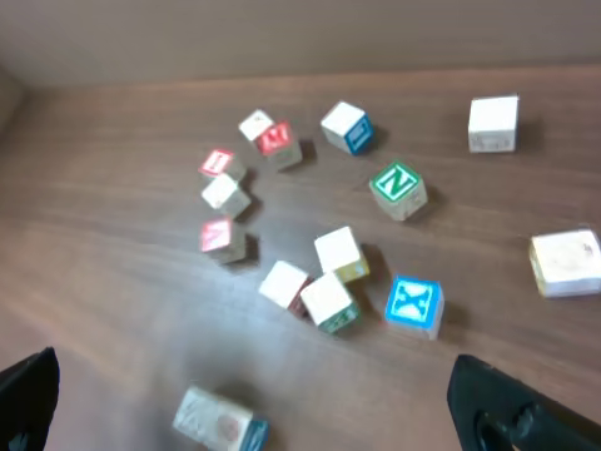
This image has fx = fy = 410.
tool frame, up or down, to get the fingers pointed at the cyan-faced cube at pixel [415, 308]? Down
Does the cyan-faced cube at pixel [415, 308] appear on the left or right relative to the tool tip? Right
